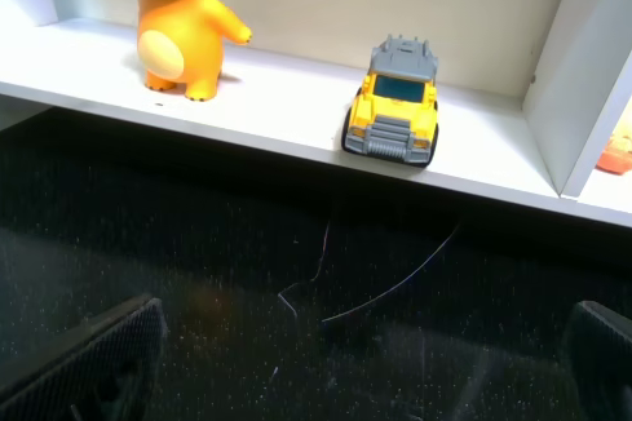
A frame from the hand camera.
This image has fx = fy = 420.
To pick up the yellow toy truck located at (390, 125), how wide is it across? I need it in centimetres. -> I'd say 5.3 cm.
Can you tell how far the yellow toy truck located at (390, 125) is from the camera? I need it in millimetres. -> Depth: 263 mm.
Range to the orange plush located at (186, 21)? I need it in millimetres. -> Around 306 mm.
